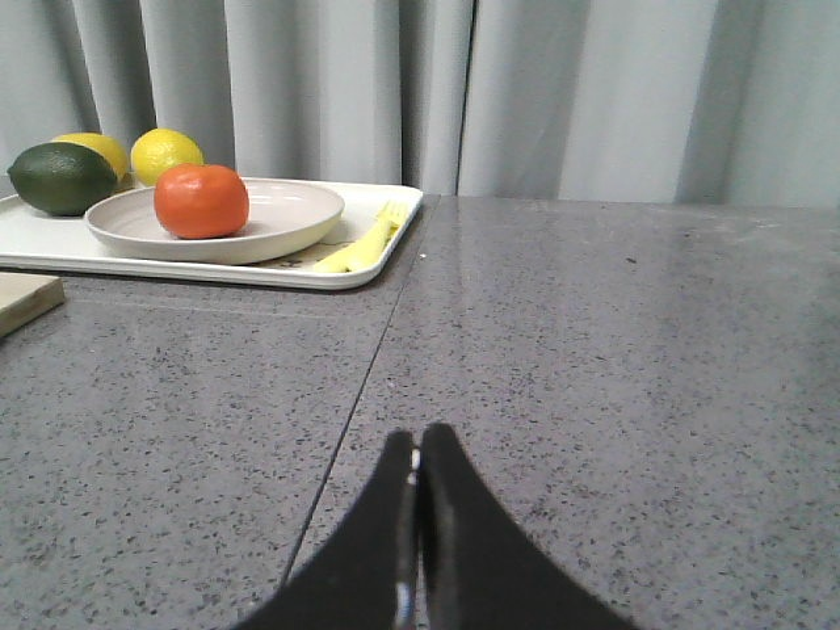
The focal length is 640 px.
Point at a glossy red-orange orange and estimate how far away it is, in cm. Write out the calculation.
Position in the image: (200, 200)
Edges: (154, 201), (248, 201)
Size in the image = 248 - 154 = 94 px
True size: about 7.0 cm
Distance = focal length * true size / size in the image = 640 * 7.0 / 94 = 47.7 cm
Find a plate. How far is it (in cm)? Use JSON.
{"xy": [290, 217], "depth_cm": 58.4}
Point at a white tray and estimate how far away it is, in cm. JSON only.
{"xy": [36, 242], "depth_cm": 53.5}
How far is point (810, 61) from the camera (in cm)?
59.7
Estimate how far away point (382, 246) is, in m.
0.491
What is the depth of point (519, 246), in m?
0.528
